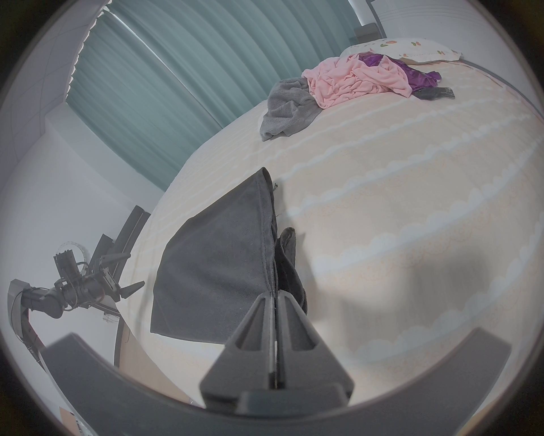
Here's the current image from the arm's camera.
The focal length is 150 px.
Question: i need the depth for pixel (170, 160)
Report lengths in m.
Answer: 1.753 meters

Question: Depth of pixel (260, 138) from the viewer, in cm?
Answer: 39.5 centimeters

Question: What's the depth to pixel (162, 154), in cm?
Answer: 165.8 centimeters

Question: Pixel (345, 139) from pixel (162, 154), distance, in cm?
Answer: 231.9 centimeters

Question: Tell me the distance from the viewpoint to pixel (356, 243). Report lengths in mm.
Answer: 118 millimeters

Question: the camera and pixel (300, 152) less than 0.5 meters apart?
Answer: yes

